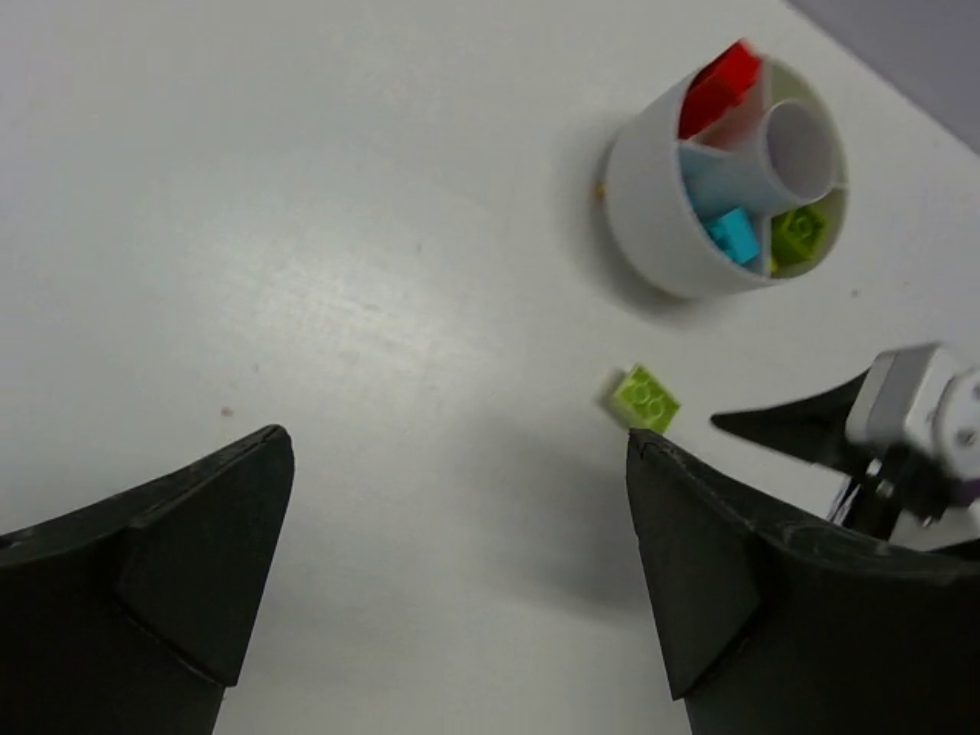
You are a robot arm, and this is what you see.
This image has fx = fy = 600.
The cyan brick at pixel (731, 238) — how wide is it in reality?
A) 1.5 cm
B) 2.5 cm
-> B) 2.5 cm
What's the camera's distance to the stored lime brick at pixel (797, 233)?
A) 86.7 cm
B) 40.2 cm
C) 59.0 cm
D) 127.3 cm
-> B) 40.2 cm
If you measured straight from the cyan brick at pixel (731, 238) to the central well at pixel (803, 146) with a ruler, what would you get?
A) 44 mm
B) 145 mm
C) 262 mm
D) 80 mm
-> D) 80 mm
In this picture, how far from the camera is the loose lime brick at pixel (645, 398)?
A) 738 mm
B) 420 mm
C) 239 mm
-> B) 420 mm
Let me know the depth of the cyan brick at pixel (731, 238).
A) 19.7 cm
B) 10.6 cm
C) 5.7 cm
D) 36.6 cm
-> D) 36.6 cm
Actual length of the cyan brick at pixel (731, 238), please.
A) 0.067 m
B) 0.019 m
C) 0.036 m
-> C) 0.036 m
